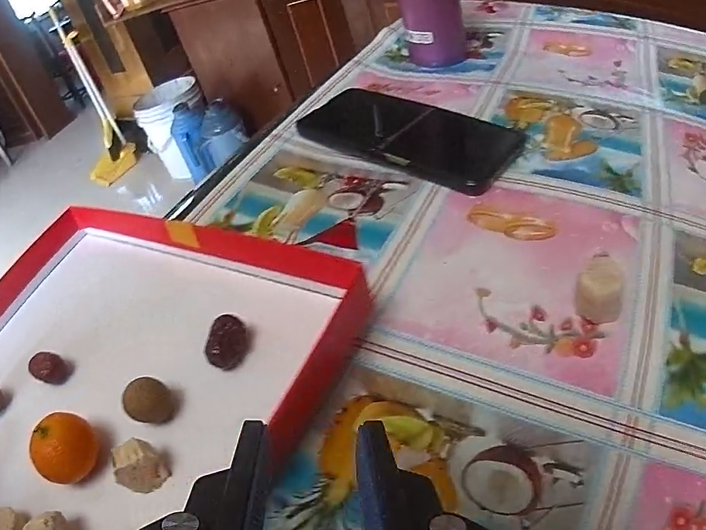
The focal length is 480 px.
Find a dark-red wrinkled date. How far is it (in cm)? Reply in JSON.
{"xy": [226, 349], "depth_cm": 21.9}
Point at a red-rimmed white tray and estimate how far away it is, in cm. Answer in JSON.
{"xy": [114, 293], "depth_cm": 29.2}
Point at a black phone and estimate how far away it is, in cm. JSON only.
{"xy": [450, 149], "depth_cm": 30.2}
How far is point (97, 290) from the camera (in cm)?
30.0
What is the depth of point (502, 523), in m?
0.161
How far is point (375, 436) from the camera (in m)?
0.110
